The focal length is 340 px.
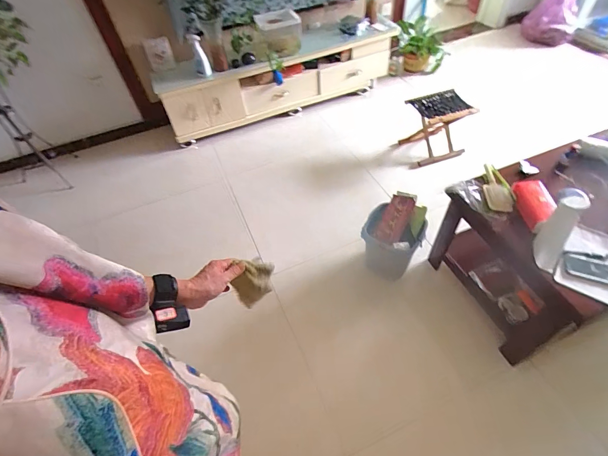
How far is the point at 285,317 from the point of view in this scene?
1490mm

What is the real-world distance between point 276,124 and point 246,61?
0.44 metres

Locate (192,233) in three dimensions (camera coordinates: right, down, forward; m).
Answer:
(-0.756, 0.038, 2.291)

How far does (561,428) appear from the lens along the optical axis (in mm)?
1177

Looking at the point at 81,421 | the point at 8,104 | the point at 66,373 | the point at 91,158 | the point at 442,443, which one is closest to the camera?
the point at 81,421

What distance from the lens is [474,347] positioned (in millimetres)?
1356

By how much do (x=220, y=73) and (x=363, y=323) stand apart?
177.9 centimetres

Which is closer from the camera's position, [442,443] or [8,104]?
[442,443]

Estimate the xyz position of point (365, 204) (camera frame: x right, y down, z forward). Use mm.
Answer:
(384, -146, 2118)

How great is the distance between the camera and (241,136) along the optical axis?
2278mm

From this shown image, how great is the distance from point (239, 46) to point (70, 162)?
1398mm

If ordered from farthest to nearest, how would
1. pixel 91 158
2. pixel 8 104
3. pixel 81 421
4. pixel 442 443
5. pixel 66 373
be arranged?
pixel 91 158, pixel 8 104, pixel 442 443, pixel 66 373, pixel 81 421

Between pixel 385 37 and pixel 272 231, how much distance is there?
1.60 m

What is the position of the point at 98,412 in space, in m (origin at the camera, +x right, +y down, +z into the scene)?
(-0.119, 0.107, 0.195)

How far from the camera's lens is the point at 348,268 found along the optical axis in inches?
60.13

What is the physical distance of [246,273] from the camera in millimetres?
655

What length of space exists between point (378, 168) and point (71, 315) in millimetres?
1948

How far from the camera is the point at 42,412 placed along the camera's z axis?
0.576ft

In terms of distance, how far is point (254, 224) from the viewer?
7.401ft

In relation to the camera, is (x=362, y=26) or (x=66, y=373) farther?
(x=362, y=26)

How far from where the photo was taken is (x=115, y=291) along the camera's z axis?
26.5 centimetres

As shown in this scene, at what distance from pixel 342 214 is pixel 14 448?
6.641 ft

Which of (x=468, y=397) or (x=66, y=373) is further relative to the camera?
(x=468, y=397)
